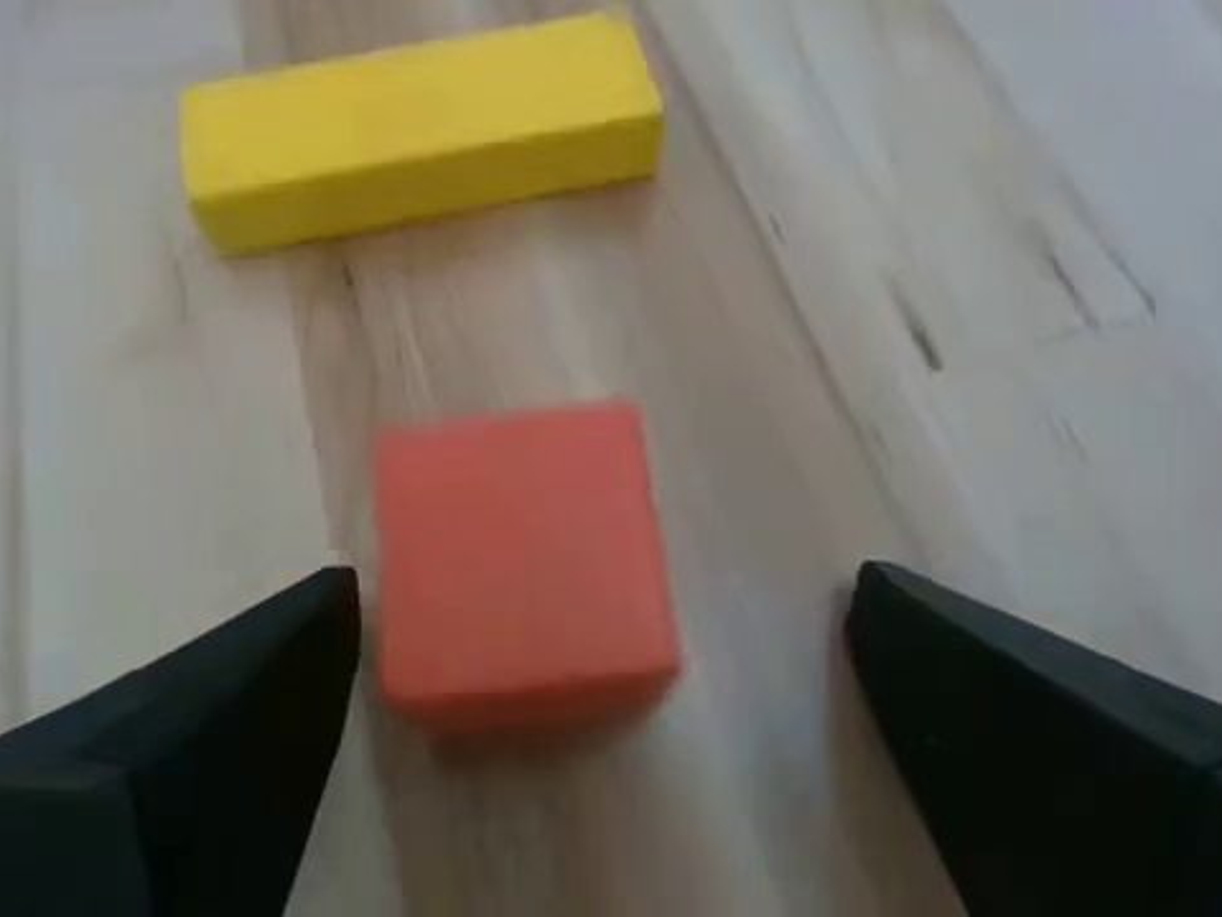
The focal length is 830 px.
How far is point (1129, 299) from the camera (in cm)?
12.6
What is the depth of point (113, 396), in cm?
12.7
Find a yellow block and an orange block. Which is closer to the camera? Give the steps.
Yellow block: pixel (352, 143), depth ≈ 12.7 cm
Orange block: pixel (528, 627), depth ≈ 8.6 cm
Depths: 8.6 < 12.7
Answer: orange block
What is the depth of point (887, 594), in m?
0.098
